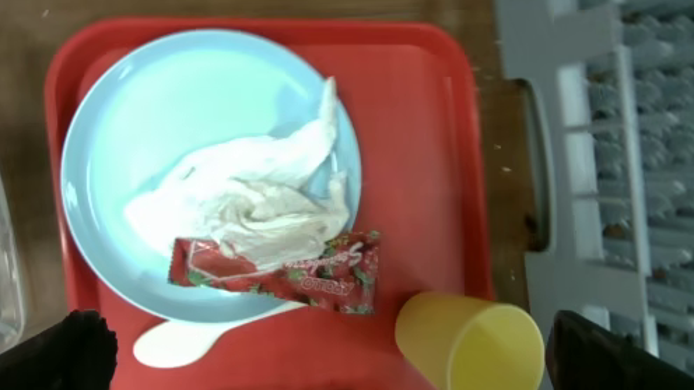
Input: Camera distance of pixel (55,44)?
(A) 0.13 m
(B) 0.26 m
Output: B
Input: Checking: how far is pixel (353,354) from pixel (76,213)?
(A) 0.12 m
(B) 0.21 m
(C) 0.06 m
Output: B
Input: Guess how far pixel (353,354) is from the lens.
(A) 0.34 m
(B) 0.52 m
(C) 0.23 m
Output: A
